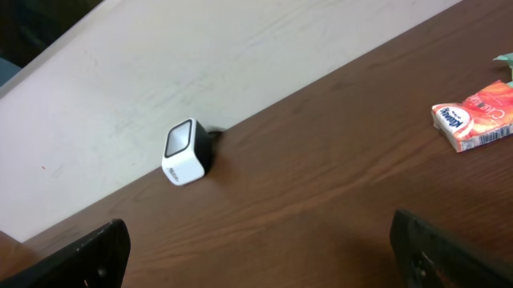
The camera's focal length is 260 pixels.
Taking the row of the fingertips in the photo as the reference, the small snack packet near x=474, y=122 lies above it.
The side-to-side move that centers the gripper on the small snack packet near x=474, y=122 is 21cm to the right.
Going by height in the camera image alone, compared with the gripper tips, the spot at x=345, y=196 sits higher.
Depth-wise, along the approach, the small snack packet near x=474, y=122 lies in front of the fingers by 17cm.
